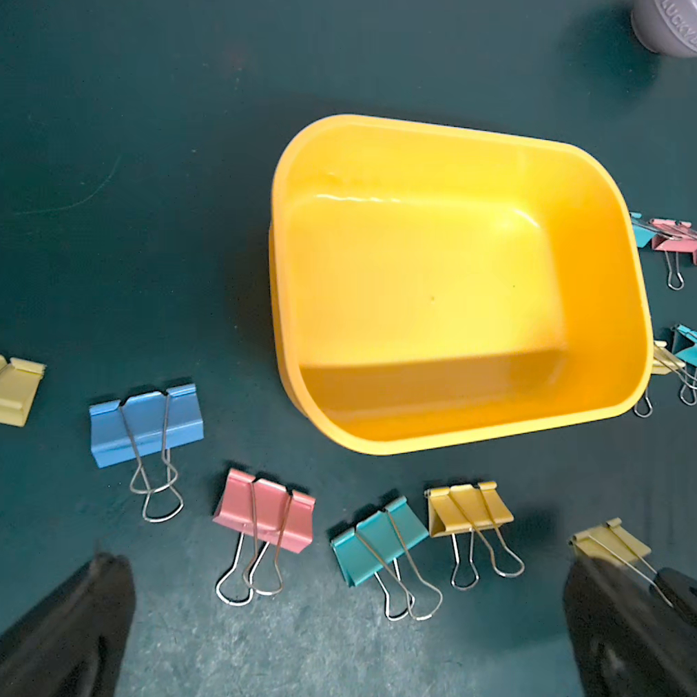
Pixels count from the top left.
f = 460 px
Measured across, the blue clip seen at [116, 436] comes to 2.9 cm.
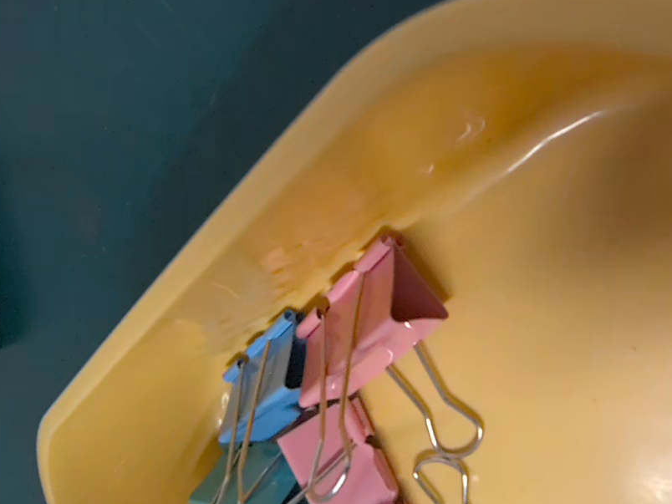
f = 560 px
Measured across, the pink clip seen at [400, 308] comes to 2.8 cm.
